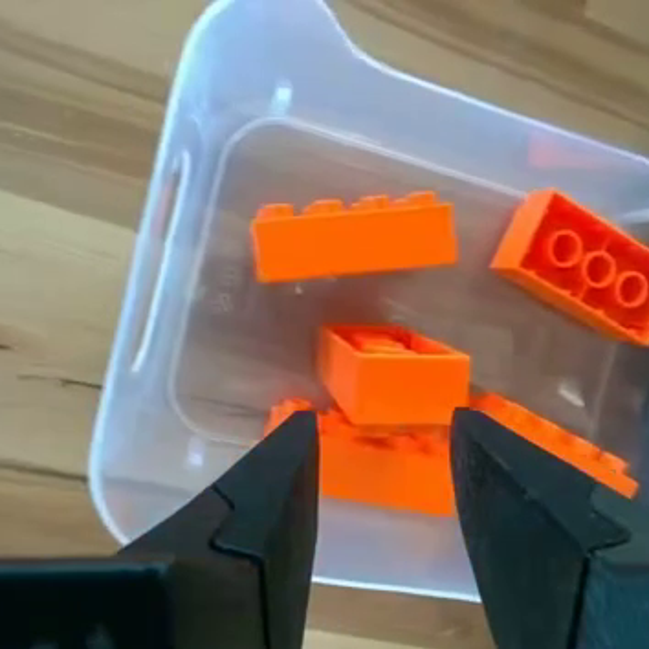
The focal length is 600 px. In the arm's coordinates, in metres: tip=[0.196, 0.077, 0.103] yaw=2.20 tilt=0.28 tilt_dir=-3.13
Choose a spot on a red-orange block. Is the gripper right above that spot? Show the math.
Red-orange block: at (576, 263)
Spot straight below the gripper: (324, 358)
Offset right in the image ≈ 0.093 m
Offset up in the image ≈ 0.030 m
Image right, in the arm's axes = (cos(yaw), sin(yaw)) = (cos(2.20), sin(2.20)) = (-0.589, 0.808)
Image up, in the arm's axes = (-sin(yaw), cos(yaw)) = (-0.808, -0.589)
Move = offset right * image right + offset up * image up = 0.093 * (-0.589, 0.808) + 0.030 * (-0.808, -0.589) = (-0.079, 0.057) m
Target = tip + move = (0.196, 0.077) + (-0.079, 0.057) = (0.117, 0.134) m
Length of the move = sqrt((-0.079)^2 + 0.057^2) = 0.097 m
Lined up (within 0.02 m)? 0.097 >= 0.02, so no
